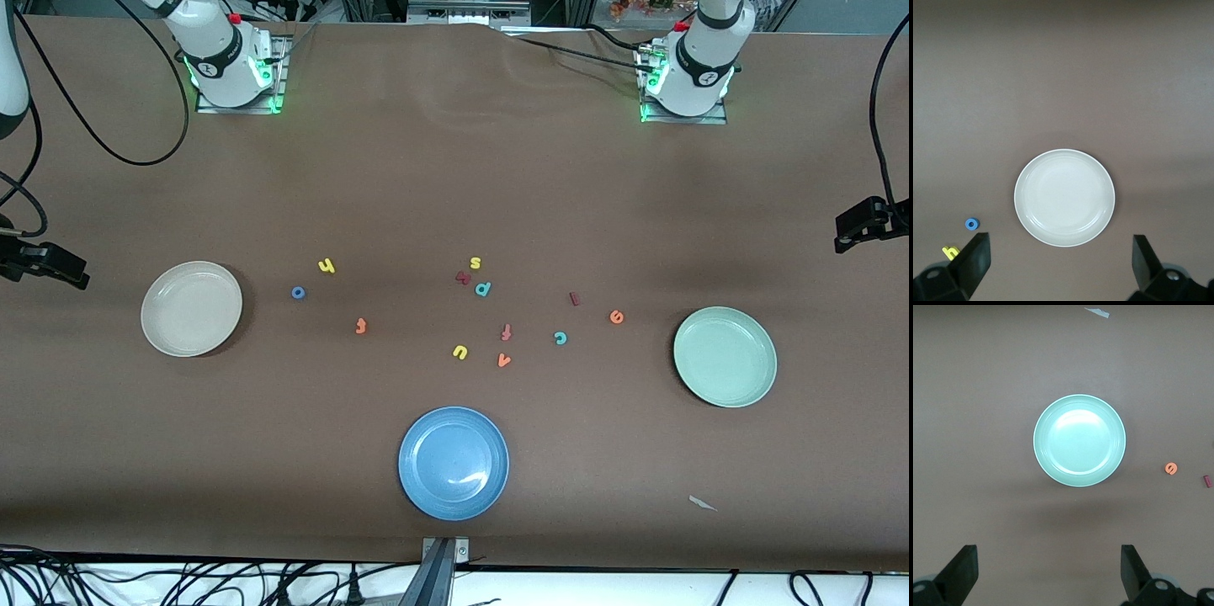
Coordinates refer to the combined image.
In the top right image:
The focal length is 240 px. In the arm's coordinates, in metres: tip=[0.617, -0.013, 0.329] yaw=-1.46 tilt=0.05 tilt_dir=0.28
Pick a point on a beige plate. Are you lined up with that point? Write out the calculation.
Beige plate: at (1064, 197)
Spot straight below the gripper: (1073, 170)
Gap right in the picture ≈ -0.021 m
Gap up in the picture ≈ -0.057 m
Picture right, in the arm's axes = (cos(yaw), sin(yaw)) = (cos(-1.46), sin(-1.46)) = (0.111, -0.994)
Picture up, in the arm's axes = (-sin(yaw), cos(yaw)) = (0.994, 0.111)
Move = gap right · picture right + gap up · picture up = -0.021 · (0.111, -0.994) + (-0.057) · (0.994, 0.111) = (-0.059, 0.015) m
Goal = tip + move = (0.617, -0.013) + (-0.059, 0.015) = (0.558, 0.002) m
Distance to move = √((-0.059)² + 0.015²) = 0.061 m
Lined up (within 0.02 m)? 0.061 ≥ 0.02, so no
